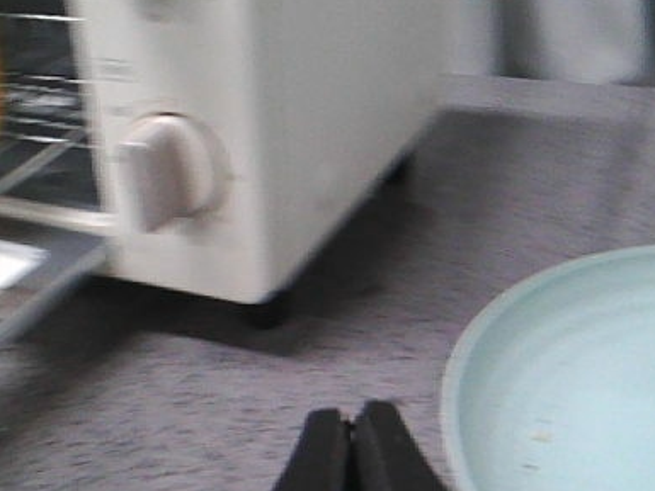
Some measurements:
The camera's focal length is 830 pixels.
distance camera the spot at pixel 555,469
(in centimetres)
25.0 cm
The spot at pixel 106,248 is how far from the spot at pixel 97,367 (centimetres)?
4.5 cm
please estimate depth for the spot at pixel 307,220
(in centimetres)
30.7 cm
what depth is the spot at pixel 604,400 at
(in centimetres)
27.5 cm
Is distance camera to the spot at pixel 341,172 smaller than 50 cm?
yes
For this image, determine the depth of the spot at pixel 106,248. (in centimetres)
31.0 cm
